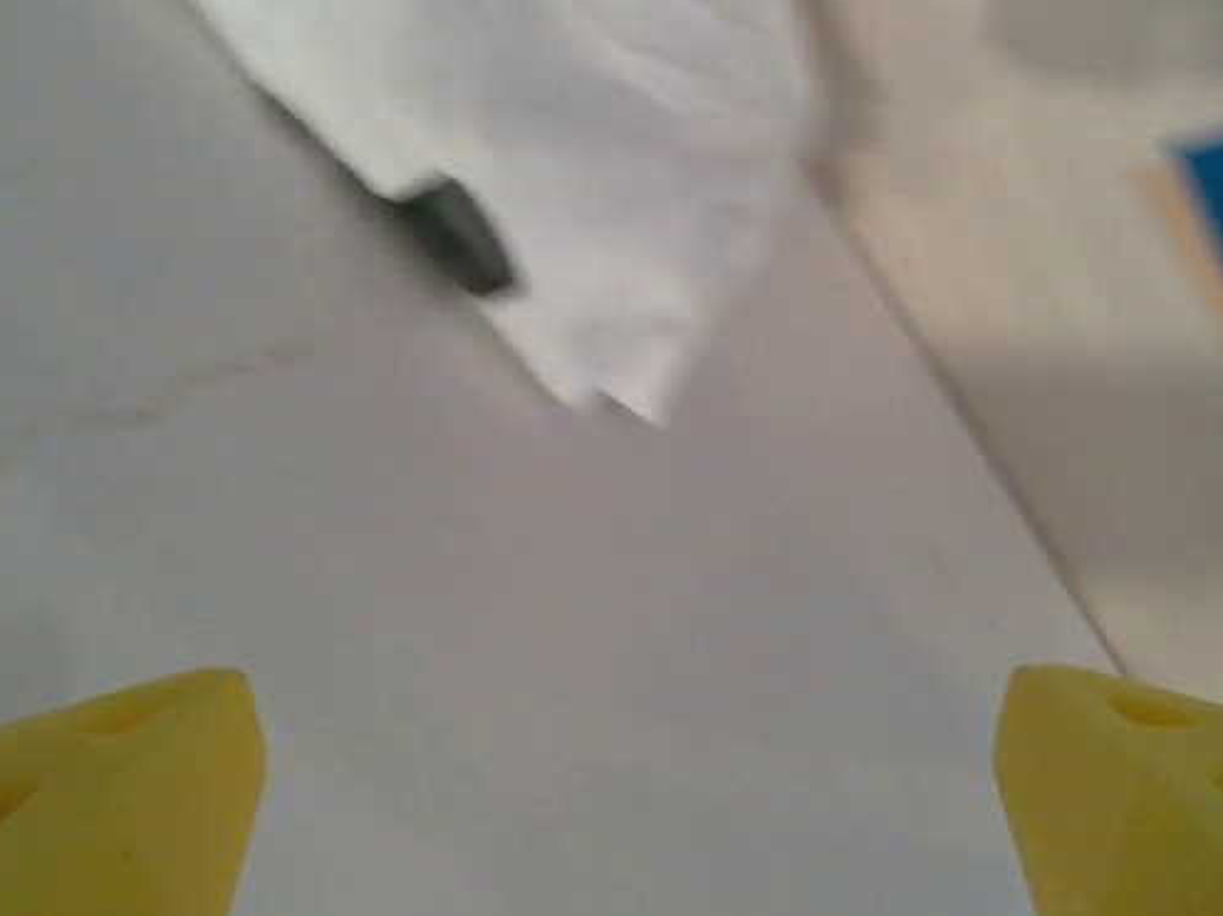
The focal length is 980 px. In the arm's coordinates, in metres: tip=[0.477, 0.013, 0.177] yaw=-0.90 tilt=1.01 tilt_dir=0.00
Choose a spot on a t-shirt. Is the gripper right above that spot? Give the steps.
T-shirt: at (491, 11)
Going straight down, the gripper lands at: (110, 678)
Gap right in the picture ≈ 0.056 m
Gap up in the picture ≈ 0.160 m
Picture right, in the arm's axes = (cos(yaw), sin(yaw)) = (cos(-0.90), sin(-0.90)) = (0.622, -0.783)
Picture up, in the arm's axes = (-sin(yaw), cos(yaw)) = (0.783, 0.622)
Move = gap right × picture right + gap up × picture up = 0.056 × (0.622, -0.783) + 0.160 × (0.783, 0.622) = (0.160, 0.056) m
New position = tip + move = (0.477, 0.013) + (0.160, 0.056) = (0.637, 0.069) m
Length of the move = √(0.160² + 0.056²) = 0.170 m
Lined up (within 0.02 m)? 0.170 ≥ 0.02, so no
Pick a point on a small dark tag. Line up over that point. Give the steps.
Small dark tag: at (456, 236)
Going straight down, the gripper lands at: (110, 678)
Gap right in the picture ≈ 0.061 m
Gap up in the picture ≈ 0.106 m
Picture right, in the arm's axes = (cos(yaw), sin(yaw)) = (cos(-0.90), sin(-0.90)) = (0.622, -0.783)
Picture up, in the arm's axes = (-sin(yaw), cos(yaw)) = (0.783, 0.622)
Move = gap right × picture right + gap up × picture up = 0.061 × (0.622, -0.783) + 0.106 × (0.783, 0.622) = (0.121, 0.018) m
New position = tip + move = (0.477, 0.013) + (0.121, 0.018) = (0.598, 0.031) m
Length of the move = √(0.121² + 0.018²) = 0.122 m
Lined up already (within 0.02 m)? 0.122 ≥ 0.02, so no
